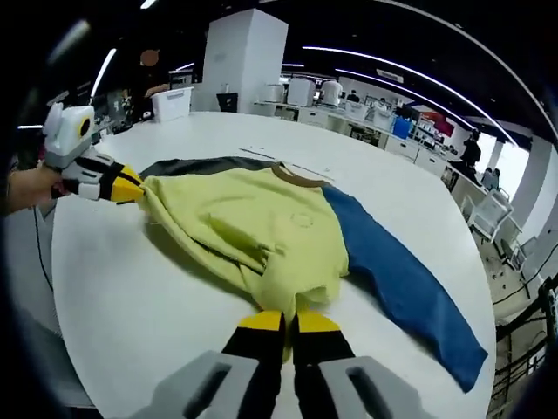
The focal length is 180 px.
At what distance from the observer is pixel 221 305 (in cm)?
16.0

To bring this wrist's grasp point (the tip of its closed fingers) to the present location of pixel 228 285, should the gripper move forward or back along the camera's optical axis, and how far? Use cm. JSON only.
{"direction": "forward", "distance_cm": 5.1}

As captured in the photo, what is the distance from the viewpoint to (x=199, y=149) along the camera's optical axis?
1.529 feet

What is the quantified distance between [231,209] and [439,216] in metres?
0.509

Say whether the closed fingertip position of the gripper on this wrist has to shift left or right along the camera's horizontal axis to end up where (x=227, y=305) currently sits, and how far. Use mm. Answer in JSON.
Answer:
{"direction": "left", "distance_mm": 68}

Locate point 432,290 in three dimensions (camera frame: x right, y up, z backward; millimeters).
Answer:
(208, -94, -188)

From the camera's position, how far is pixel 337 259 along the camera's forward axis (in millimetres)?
210

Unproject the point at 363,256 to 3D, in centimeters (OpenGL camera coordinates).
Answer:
(10.1, -4.2, -22.5)

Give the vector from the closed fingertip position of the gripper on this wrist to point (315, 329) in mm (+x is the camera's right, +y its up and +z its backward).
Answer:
(3, 2, 45)

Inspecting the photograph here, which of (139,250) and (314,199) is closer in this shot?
(139,250)

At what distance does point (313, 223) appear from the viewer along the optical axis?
0.263 metres

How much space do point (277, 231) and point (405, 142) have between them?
213.0 cm

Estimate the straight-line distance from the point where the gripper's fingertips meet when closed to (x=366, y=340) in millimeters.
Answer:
95

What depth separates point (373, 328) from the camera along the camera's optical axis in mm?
155

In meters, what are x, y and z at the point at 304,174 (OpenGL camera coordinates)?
(0.041, 0.112, -0.399)

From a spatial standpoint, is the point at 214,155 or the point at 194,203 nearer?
the point at 194,203

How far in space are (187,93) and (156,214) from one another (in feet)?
4.132

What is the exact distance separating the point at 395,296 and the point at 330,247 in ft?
0.350

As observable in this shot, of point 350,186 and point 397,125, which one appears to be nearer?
point 350,186

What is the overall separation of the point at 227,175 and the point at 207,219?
0.144 meters

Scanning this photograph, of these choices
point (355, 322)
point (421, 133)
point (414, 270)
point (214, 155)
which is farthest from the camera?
point (421, 133)

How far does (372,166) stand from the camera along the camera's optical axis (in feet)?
1.742

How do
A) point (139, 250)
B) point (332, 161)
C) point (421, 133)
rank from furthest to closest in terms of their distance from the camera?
1. point (421, 133)
2. point (332, 161)
3. point (139, 250)

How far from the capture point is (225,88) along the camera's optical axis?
80.41 inches

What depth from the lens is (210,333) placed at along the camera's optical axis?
0.135 meters

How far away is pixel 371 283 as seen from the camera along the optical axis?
7.87 inches

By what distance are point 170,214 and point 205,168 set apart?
0.608 feet
